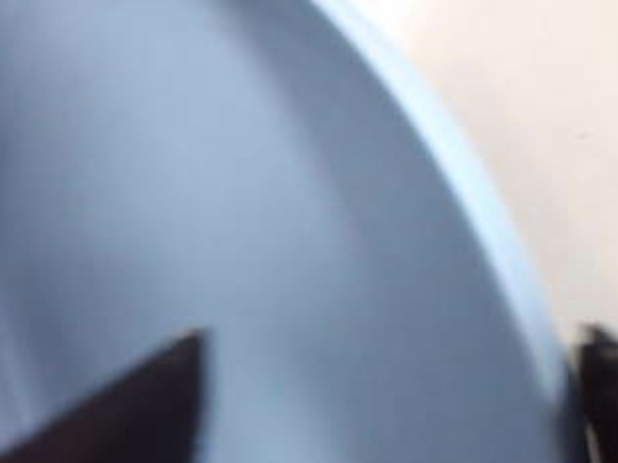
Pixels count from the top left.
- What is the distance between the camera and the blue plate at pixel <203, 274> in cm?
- 18.3 centimetres
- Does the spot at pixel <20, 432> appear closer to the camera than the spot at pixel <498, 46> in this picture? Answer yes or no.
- yes
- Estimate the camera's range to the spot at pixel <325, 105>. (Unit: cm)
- 14.4 centimetres
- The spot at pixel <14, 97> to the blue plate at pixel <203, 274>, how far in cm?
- 6.0 centimetres
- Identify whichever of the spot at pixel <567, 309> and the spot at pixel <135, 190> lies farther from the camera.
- the spot at pixel <567, 309>
